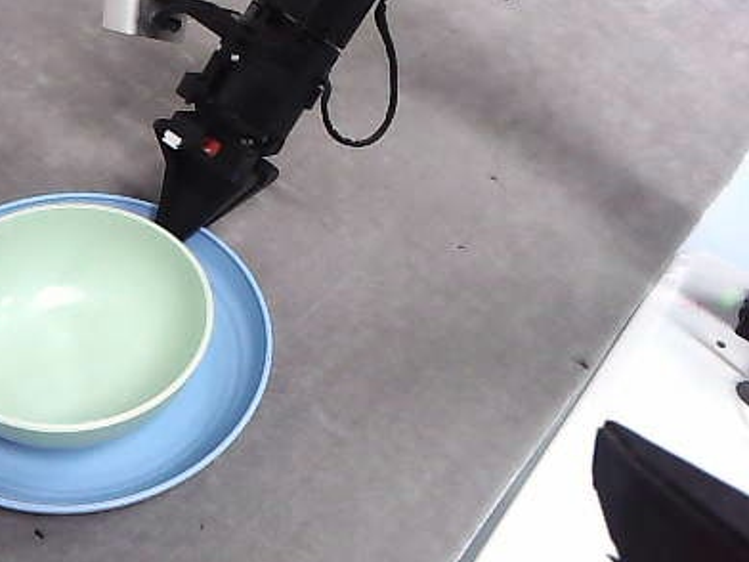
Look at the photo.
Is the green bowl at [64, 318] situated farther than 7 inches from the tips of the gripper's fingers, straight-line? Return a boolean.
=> true
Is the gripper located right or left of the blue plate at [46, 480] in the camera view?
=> right
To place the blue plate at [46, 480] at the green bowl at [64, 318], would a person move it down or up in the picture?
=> up
